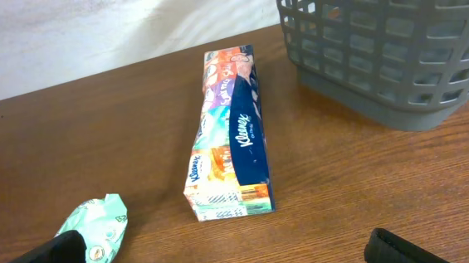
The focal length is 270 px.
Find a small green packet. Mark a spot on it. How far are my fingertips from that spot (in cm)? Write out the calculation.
Where the fingertips would meet: pixel (232, 245), depth ≈ 9.5 cm
Small green packet: pixel (97, 219), depth ≈ 24.3 cm
Forward = object depth − fingertip depth = 24.3 − 9.5 = 14.8 cm
Right of the fingertips ≈ -12.4 cm
Down from the fingertips ≈ 2.9 cm
Straight-line distance = √(forward² + right² + down²) = √(14.8² + (-12.4)² + 2.9²) = 19.5 cm
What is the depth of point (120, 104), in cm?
46.7
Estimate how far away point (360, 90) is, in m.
0.29
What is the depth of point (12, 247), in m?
0.29
